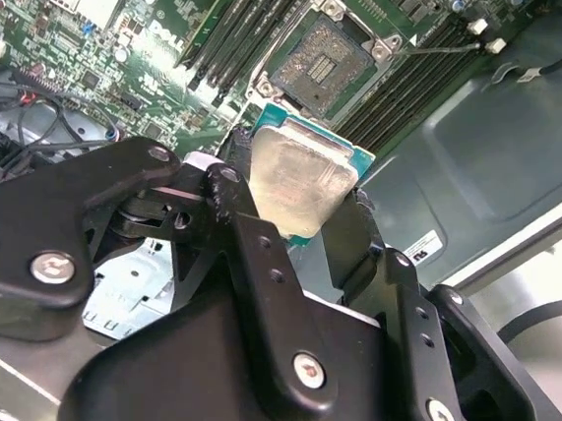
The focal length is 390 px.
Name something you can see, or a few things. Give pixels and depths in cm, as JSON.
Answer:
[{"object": "cpu", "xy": [300, 178], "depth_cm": 14.6}, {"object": "thin metal lever", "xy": [441, 50], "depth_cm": 27.0}]

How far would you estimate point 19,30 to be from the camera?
26.4cm

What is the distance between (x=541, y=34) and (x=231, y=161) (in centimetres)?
24.5

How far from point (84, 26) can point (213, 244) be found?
9.77 inches

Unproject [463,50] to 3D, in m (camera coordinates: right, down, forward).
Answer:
(0.127, -0.112, 0.272)

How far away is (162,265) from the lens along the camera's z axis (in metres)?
0.288

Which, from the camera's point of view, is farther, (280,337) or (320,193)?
(320,193)

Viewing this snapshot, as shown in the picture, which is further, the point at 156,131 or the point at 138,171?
the point at 156,131

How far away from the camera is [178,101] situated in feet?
0.976

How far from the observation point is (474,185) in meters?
0.237

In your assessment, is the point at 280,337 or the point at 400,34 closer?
the point at 280,337

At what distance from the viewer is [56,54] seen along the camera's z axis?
27.4 centimetres

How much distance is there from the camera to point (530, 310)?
0.337 metres

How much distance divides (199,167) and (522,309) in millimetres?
337

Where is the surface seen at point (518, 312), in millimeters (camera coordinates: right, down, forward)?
(205, 88, 343)

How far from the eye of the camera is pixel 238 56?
27.6 centimetres

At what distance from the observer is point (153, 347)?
0.060 meters

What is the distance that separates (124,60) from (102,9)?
0.118 ft
